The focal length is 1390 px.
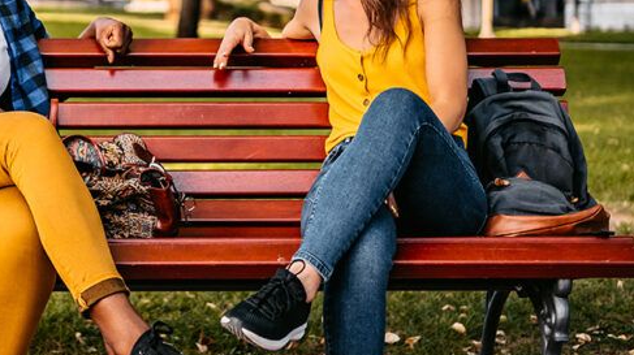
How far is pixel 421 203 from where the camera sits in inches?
142

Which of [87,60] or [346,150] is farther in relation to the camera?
[87,60]

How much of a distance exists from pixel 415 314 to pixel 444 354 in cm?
56

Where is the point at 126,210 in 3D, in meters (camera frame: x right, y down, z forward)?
(-0.50, 0.09, 3.65)

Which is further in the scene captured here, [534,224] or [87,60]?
[87,60]

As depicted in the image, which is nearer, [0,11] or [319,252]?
[319,252]

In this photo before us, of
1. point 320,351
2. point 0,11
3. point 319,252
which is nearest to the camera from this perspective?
point 319,252

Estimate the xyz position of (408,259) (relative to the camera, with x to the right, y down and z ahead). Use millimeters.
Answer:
(223, 202, 3469)

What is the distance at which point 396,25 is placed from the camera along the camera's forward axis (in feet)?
12.8

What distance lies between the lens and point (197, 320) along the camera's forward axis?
544 cm

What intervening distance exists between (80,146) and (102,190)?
146 millimetres

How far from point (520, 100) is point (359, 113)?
1.45ft

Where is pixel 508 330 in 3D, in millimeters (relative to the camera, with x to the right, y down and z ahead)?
(724, 584, 5392)

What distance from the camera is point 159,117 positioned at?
4.26 meters

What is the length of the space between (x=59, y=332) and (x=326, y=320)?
1967mm

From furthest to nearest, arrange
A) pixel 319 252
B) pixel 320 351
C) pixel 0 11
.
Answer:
pixel 320 351, pixel 0 11, pixel 319 252

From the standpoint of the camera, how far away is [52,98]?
432cm

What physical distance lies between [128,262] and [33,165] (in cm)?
33

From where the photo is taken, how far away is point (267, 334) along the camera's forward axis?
325 cm

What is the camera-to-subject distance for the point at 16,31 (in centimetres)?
402

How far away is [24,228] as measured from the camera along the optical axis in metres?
3.27

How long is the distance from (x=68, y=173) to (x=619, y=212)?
205 inches

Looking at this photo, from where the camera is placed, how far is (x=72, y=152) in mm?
3632
